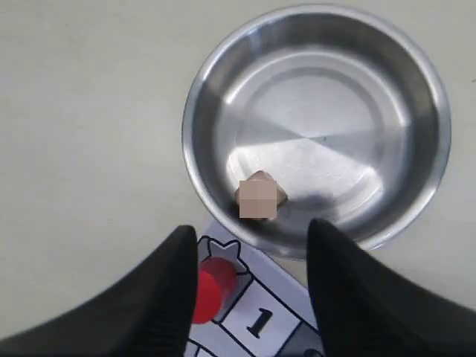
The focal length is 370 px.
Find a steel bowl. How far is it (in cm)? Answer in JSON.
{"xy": [317, 96], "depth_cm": 29.4}
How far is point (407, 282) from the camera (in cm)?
7.6
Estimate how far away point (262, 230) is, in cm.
26.4
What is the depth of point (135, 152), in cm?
31.9
